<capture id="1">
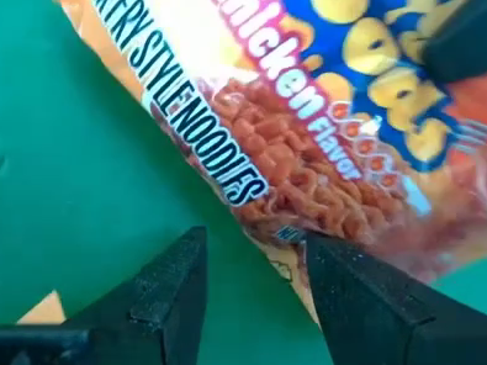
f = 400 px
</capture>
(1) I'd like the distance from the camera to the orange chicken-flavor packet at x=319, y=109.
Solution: I'd estimate 9.2 cm.
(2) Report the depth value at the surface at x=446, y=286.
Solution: It's about 16.7 cm away.
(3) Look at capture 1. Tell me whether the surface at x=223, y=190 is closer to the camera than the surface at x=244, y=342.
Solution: Yes.
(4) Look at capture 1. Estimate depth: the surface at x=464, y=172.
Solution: Roughly 9.4 cm.
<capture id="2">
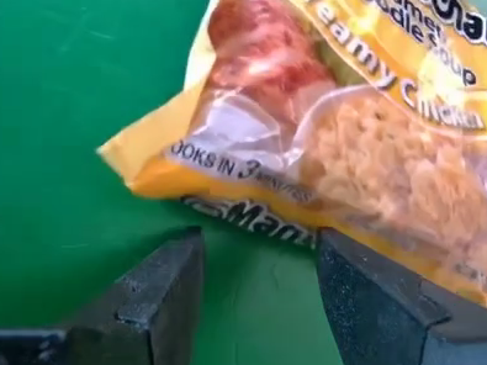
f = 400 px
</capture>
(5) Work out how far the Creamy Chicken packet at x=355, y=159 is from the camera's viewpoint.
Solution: It's 10.1 cm away.
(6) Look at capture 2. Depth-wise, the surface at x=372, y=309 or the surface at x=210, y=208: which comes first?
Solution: The surface at x=372, y=309 is nearer the lens.
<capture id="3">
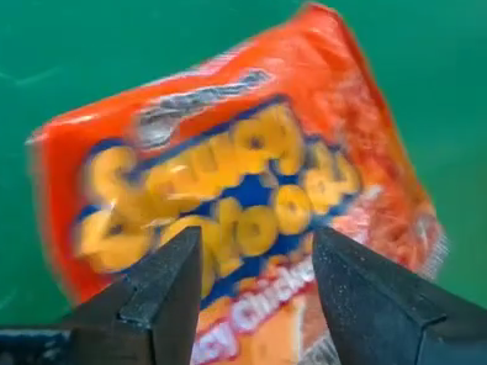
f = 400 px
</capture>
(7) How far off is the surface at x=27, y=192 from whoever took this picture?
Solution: About 12.9 cm from the camera.
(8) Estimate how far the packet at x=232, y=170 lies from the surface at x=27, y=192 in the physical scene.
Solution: 6.9 cm or so.
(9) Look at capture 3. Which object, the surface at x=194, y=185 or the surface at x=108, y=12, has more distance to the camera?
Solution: Probably the surface at x=108, y=12.
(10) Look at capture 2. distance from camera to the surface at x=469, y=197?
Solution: The surface at x=469, y=197 sits about 12.2 cm away.
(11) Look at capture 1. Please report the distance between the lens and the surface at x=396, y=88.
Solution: I'd estimate 9.1 cm.
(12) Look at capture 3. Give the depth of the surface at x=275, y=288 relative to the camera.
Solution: Approximately 12.4 cm.
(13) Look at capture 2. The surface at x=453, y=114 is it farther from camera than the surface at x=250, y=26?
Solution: Yes.
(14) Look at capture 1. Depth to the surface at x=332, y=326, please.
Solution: Roughly 9.0 cm.
